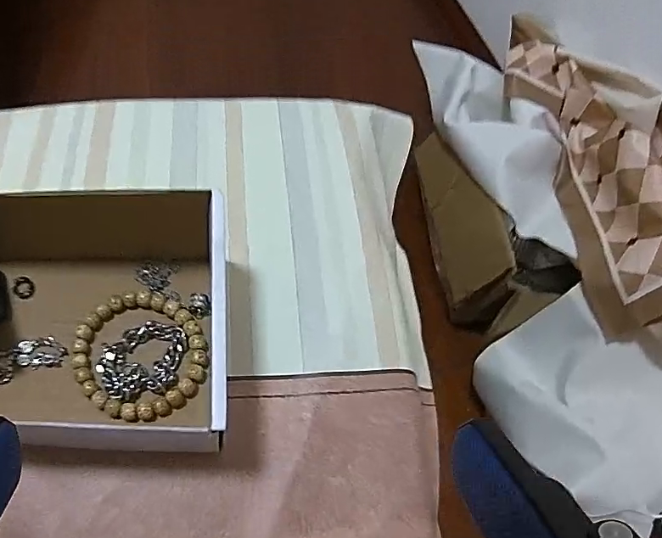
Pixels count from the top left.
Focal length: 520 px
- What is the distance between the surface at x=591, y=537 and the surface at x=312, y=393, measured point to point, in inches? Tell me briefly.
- Just about 9 inches.
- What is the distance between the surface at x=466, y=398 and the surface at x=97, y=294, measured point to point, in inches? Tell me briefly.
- Just about 25 inches.
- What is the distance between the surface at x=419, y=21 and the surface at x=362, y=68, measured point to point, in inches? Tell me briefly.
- Just about 11 inches.
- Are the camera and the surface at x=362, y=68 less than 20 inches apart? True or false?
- false
